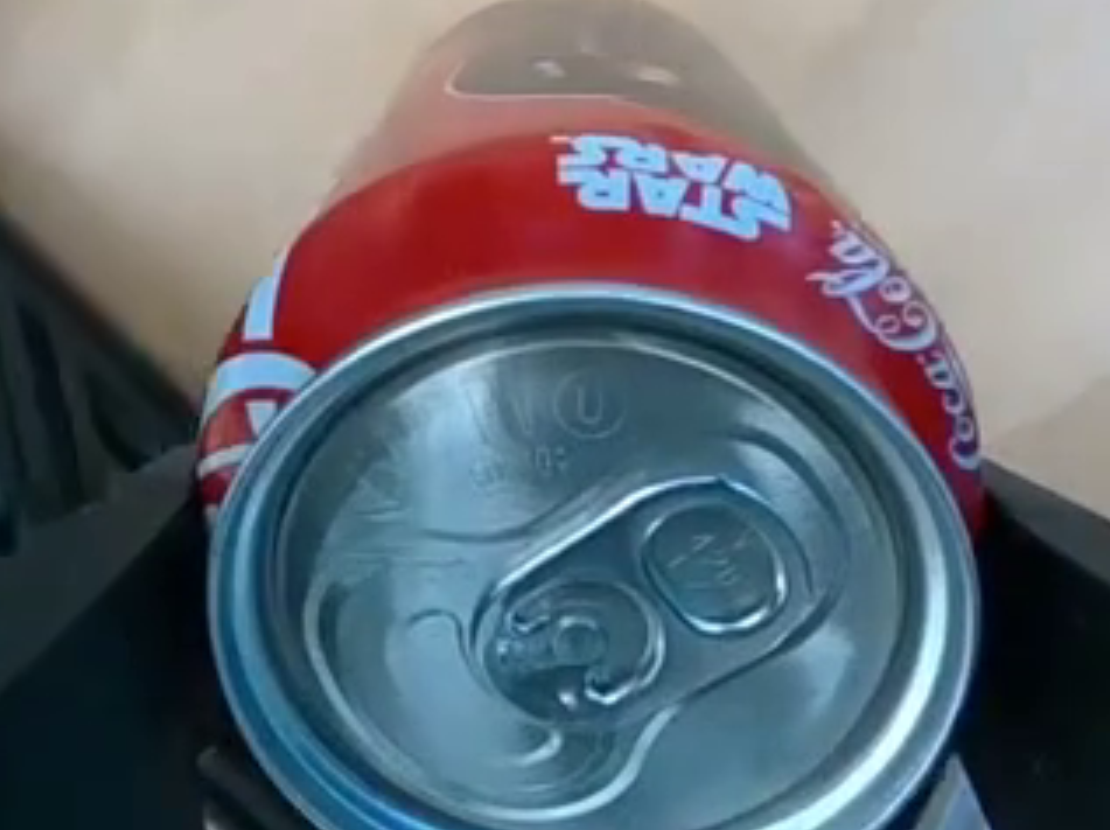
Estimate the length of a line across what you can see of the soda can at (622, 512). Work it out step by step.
True span: about 6.1 cm
Opposite edges: (278, 264), (945, 746)
Apparent span = sqrt((945 - 278)^2 + (746 - 264)^2) = 823 px
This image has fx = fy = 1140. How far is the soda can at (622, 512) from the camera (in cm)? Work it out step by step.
Distance from the camera = focal length * true span / apparent span = 1140 * 6.1 / 823 = 8.4 cm
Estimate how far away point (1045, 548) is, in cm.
7.9
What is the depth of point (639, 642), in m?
0.08
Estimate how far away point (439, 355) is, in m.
0.08
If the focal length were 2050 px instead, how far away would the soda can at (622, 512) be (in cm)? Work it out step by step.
Distance from the camera = focal length * true span / apparent span = 2050 * 6.1 / 823 = 15.2 cm
